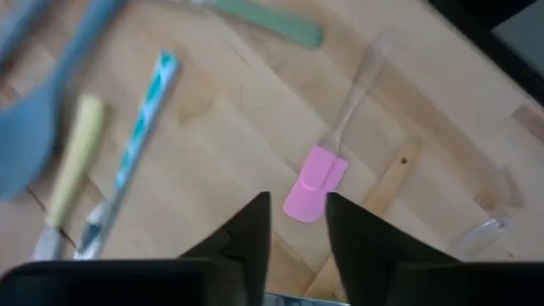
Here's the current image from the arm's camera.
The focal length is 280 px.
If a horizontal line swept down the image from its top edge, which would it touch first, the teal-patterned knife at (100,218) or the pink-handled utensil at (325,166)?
the pink-handled utensil
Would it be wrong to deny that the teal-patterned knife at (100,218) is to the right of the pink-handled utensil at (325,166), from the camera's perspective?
no
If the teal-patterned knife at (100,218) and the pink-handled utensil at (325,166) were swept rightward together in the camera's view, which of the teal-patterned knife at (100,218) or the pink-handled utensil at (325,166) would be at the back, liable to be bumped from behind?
the teal-patterned knife
